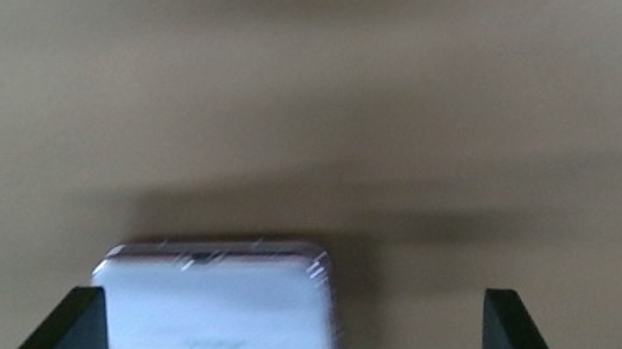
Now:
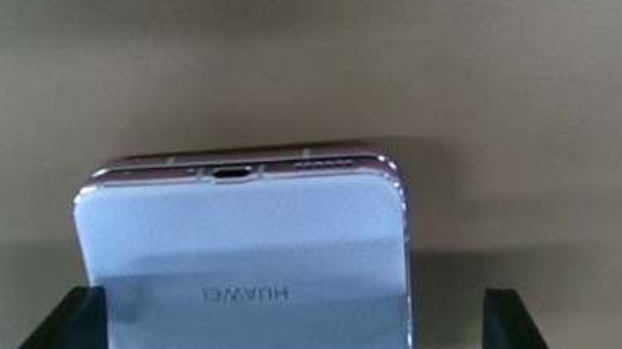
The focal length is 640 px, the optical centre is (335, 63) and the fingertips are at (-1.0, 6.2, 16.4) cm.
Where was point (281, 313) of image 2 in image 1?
out of view
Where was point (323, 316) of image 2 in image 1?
out of view
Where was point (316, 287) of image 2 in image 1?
[263, 342]
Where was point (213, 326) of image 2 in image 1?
out of view
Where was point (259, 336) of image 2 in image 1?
out of view
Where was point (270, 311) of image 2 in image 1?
out of view
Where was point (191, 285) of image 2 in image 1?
[175, 335]
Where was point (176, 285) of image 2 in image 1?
[165, 335]
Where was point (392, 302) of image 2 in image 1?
out of view
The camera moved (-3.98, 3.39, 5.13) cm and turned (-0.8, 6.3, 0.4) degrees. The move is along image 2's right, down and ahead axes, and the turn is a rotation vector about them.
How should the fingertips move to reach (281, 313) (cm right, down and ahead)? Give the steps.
In image 1: out of view, so can't triangulate
Estimated depth ~ 14.9 cm
Right of the camera = (x - centre x) * depth / focal length = (281 - 335) * 14.9 / 640 = -1.3 cm
Down from the camera = (y - centre y) * depth / focal length = (313 - 63) * 14.9 / 640 = 5.8 cm
From the fingertips = (right, down, depth) - fingertips = (-1.3, 5.8, 14.9) - (-1.0, 6.2, 16.4) = (-0.3, -0.4, -1.5) cm
Between the fingers? yes
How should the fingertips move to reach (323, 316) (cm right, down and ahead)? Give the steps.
In image 1: out of view, so can't triangulate
Estimated depth ~ 14.9 cm
Right of the camera = (x - centre x) * depth / focal length = (323 - 335) * 14.9 / 640 = -0.3 cm
Down from the camera = (y - centre y) * depth / focal length = (316 - 63) * 14.9 / 640 = 5.9 cm
From the fingertips = (right, down, depth) - fingertips = (-0.3, 5.9, 14.9) - (-1.0, 6.2, 16.4) = (0.7, -0.3, -1.5) cm
Between the fingers? yes
